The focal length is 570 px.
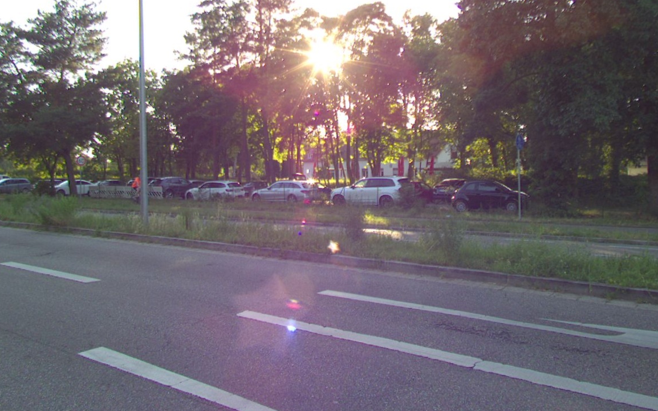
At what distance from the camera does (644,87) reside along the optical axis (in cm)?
2058

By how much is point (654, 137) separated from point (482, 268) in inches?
659

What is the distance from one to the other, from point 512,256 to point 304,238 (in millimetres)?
3609

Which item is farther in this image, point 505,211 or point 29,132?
point 29,132

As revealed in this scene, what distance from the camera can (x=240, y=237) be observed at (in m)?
11.6

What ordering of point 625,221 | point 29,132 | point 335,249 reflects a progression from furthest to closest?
point 29,132 → point 625,221 → point 335,249

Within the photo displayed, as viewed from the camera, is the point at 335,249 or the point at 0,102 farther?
the point at 0,102

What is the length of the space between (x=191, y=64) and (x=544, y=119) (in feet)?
133

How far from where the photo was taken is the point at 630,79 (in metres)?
21.1

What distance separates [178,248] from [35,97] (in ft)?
106

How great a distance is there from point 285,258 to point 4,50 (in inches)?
1398

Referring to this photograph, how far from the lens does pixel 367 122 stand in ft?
137

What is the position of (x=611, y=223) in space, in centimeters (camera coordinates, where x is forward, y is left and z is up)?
(2091, -1007, -60)

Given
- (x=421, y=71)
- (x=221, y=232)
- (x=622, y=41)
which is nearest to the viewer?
(x=221, y=232)

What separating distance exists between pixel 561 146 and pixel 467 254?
57.1 ft

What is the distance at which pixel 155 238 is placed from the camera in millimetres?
12351

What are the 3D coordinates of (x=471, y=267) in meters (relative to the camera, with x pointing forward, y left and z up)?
(8.16, -1.99, -0.84)

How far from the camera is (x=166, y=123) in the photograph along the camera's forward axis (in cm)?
5800

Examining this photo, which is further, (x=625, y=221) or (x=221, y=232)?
(x=625, y=221)

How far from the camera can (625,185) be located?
35.1 m

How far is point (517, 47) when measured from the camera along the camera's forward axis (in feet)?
71.1

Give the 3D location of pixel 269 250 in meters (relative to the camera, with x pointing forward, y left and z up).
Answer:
(10.27, 1.07, -0.78)

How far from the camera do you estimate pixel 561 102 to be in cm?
2047
